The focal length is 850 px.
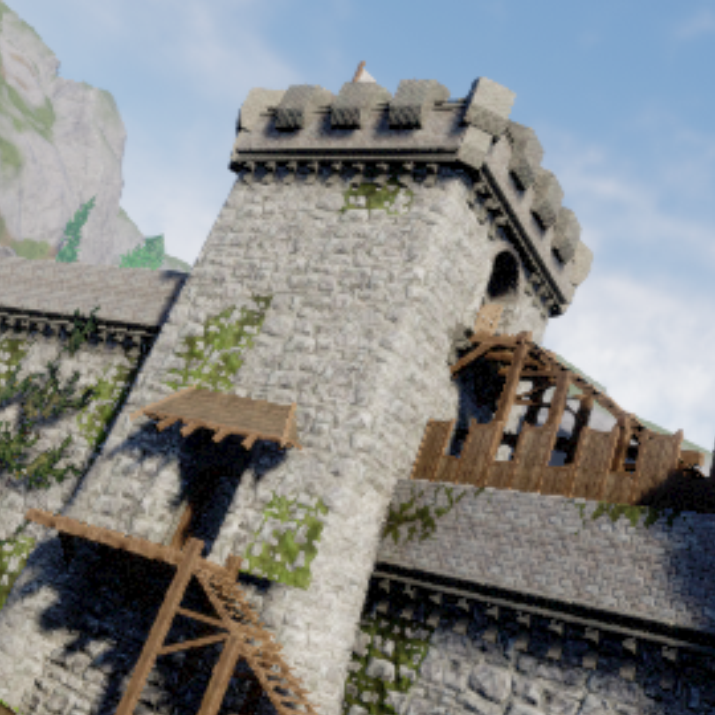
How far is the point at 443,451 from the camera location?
26372 millimetres

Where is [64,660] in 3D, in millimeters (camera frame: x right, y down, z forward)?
(-8137, 8598, 26564)

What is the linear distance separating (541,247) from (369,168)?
7.54 meters

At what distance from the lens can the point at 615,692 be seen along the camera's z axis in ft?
62.2

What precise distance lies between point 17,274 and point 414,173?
857 inches

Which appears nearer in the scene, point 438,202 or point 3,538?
point 438,202

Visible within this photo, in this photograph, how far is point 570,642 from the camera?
2032 cm

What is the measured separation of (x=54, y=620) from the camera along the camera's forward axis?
27308 millimetres

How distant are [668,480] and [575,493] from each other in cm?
269

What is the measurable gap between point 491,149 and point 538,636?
15506 millimetres

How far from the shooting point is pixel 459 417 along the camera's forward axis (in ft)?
95.6

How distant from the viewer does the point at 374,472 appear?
25232mm

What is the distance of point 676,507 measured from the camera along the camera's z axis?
20.0 metres

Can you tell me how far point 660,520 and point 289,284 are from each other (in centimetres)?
1472

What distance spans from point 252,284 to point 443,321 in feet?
22.5

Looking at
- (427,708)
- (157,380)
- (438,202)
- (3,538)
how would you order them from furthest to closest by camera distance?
(3,538) > (157,380) > (438,202) > (427,708)

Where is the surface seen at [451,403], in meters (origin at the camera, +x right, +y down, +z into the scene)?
(3.33, 1.49, 28.58)

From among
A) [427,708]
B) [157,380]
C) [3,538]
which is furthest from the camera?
[3,538]

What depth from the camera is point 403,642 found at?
23934 millimetres

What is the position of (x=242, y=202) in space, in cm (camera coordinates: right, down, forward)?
(-406, -587, 3211)

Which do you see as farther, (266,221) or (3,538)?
(3,538)

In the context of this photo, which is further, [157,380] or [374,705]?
[157,380]

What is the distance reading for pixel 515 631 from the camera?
2155 cm
